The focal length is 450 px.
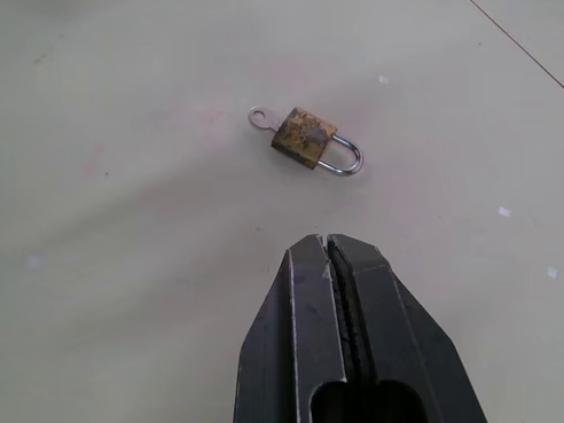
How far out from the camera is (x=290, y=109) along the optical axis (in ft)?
0.732

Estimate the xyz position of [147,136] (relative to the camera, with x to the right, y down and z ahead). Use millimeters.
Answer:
(-59, -32, 202)

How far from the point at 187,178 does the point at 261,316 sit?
0.135m

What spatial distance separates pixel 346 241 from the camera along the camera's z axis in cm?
8.7

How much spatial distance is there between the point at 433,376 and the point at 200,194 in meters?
0.146

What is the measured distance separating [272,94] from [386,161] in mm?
64

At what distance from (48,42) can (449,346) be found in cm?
22.7

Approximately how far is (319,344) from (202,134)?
0.160 m

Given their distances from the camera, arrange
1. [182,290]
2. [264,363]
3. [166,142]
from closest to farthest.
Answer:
[264,363] → [182,290] → [166,142]

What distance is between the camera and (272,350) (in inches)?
2.49

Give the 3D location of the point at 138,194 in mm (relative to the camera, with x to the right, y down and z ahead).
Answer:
(-59, -7, 187)

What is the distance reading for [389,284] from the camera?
0.241 ft

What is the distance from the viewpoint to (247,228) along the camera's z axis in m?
0.187

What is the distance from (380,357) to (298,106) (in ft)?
0.585

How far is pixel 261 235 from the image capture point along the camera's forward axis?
186 millimetres

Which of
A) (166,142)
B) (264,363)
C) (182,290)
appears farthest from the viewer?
(166,142)

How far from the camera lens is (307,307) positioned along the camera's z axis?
6.8 cm

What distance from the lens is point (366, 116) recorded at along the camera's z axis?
0.228 m

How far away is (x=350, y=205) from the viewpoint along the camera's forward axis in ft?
0.660

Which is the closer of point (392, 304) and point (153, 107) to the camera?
point (392, 304)

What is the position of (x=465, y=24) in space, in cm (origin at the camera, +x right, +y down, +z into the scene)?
(11.1, -11.2, 27.9)

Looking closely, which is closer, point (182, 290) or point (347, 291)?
point (347, 291)

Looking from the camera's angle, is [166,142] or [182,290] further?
[166,142]
